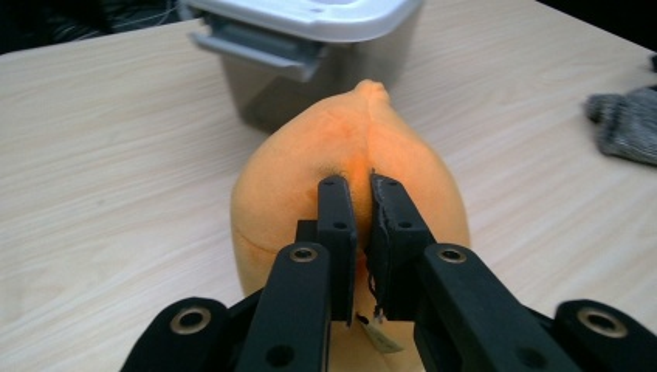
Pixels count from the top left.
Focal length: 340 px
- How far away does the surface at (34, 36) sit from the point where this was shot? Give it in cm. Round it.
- 148cm, roughly.
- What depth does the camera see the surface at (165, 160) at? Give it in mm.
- The surface at (165, 160) sits about 305mm away.
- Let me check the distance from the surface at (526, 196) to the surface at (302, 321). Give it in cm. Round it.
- Just about 30cm.
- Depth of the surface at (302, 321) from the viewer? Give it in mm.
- Somewhere near 54mm.
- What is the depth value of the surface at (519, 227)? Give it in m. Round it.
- Approximately 0.28m.
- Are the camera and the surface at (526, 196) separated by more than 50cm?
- no
